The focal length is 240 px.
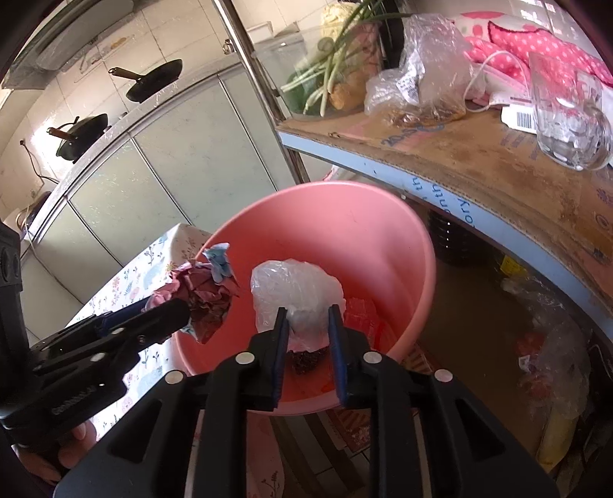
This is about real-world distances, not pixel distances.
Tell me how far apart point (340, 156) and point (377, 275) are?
16.3 cm

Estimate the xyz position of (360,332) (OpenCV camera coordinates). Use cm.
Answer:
(2.3, 3.4, 9.5)

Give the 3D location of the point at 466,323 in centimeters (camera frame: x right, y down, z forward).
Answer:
(28.8, 12.9, 34.4)

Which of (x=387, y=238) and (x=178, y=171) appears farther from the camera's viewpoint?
(x=178, y=171)

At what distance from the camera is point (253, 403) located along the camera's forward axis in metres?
0.065

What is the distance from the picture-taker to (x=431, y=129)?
0.646 feet

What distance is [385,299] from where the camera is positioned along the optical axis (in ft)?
0.977

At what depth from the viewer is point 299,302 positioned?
0.123 m

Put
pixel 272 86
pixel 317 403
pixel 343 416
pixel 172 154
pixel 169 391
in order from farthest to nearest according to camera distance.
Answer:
pixel 172 154, pixel 272 86, pixel 343 416, pixel 317 403, pixel 169 391

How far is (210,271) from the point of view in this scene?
14.3 cm

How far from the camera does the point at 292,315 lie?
0.118 m

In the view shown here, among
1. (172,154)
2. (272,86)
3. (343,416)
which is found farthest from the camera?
(172,154)

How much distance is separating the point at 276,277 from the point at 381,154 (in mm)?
167

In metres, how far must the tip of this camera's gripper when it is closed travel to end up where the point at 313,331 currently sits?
0.011

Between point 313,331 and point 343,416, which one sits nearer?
point 313,331

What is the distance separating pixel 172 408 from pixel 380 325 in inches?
12.35

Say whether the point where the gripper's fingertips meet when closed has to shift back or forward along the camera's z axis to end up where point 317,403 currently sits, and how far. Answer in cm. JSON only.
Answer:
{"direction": "back", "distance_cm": 2.5}

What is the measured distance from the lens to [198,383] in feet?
0.223

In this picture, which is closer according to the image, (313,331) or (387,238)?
(313,331)

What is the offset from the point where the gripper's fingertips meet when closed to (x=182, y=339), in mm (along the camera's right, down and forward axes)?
(-103, 34, 35)

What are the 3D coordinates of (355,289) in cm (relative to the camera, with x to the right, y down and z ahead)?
(7.0, 5.2, 33.5)

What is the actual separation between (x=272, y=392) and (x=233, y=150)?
940 mm

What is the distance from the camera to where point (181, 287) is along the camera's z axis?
131mm

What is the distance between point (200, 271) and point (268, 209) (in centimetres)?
14.2

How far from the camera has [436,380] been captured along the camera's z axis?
2.44 inches

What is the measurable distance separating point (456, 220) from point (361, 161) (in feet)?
0.437

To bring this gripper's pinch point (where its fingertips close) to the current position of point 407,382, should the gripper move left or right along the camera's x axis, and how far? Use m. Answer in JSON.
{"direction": "right", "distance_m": 0.032}
